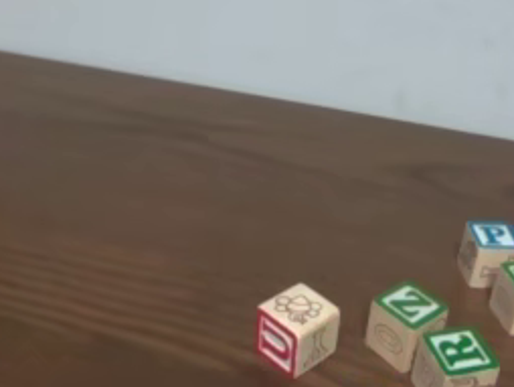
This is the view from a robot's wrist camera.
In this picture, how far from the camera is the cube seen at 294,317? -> It's roughly 31.8 cm from the lens.
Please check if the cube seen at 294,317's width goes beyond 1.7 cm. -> yes
